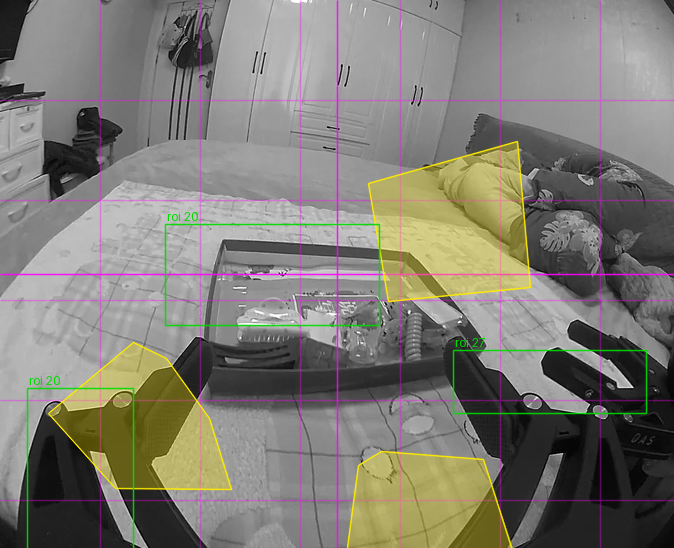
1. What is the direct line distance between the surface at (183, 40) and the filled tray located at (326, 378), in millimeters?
I'd say 3370 millimeters.
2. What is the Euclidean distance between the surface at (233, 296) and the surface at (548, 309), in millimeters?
Just about 585 millimeters.
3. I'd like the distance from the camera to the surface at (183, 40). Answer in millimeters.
Looks like 1873 millimeters.
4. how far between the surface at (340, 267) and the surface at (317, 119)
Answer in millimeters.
I get 2411 millimeters.
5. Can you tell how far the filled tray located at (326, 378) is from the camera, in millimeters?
It's 233 millimeters away.
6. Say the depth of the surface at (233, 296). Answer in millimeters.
Looks like 332 millimeters.
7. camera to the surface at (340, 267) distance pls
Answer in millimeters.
Around 439 millimeters.
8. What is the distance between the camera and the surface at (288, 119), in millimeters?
Looks like 2316 millimeters.
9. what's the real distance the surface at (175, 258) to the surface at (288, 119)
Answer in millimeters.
Just about 2409 millimeters.
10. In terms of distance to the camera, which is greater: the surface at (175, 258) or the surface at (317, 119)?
I think the surface at (317, 119).
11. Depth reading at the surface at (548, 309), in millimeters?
About 471 millimeters.
